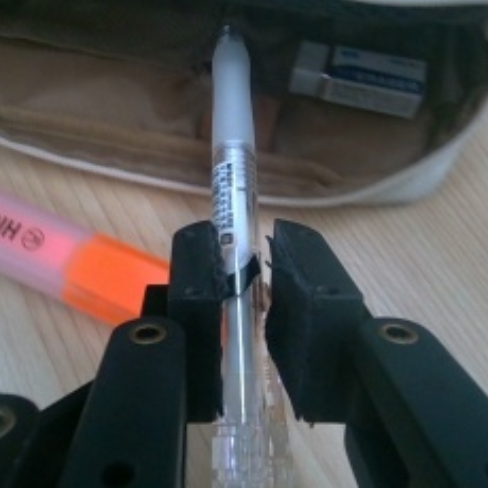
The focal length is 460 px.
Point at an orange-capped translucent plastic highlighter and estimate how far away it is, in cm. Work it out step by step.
Location: (83, 268)
Endpoints: (8, 275), (38, 209)
Apparent size = sqrt((38 - 8)**2 + (275 - 209)**2) = 72 px
Actual size ~ 2.3 cm
Depth = focal length * actual size / apparent size = 460 * 2.3 / 72 = 14.7 cm
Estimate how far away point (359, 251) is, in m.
0.15
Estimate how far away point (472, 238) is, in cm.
14.6
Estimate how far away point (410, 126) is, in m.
0.15
